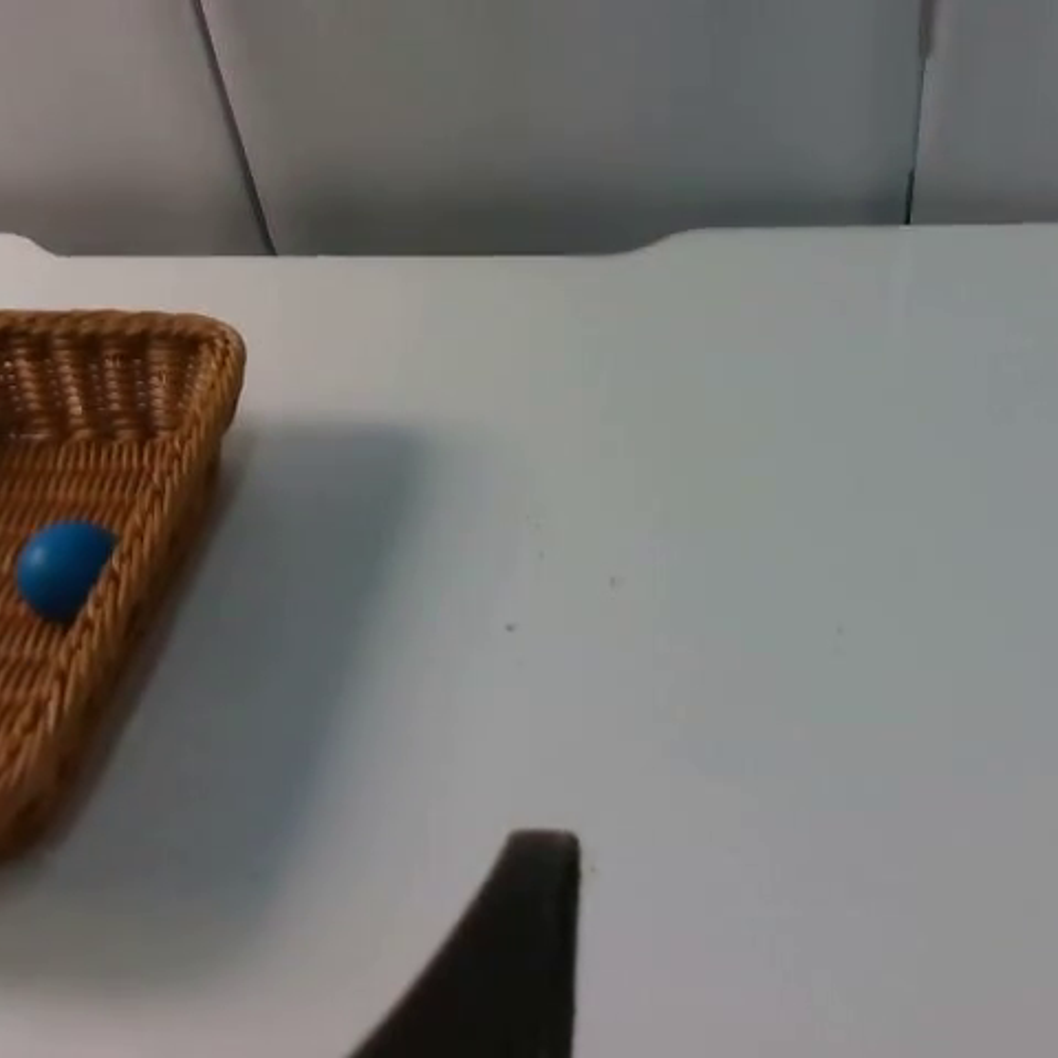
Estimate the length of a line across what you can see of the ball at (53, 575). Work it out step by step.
True size ≈ 4.5 cm
Edges: (33, 612), (85, 520)
Size in the image = √((85 - 33)² + (612 - 520)²) = 106 px
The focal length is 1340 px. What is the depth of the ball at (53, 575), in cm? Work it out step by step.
Depth = focal length × true size / size in the image = 1340 × 4.5 / 106 = 56.9 cm
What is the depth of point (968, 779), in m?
0.500
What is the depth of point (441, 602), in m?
0.580
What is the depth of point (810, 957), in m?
0.448
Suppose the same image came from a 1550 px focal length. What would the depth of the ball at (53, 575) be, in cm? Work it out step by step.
Depth = focal length × true size / size in the image = 1550 × 4.5 / 106 = 65.8 cm
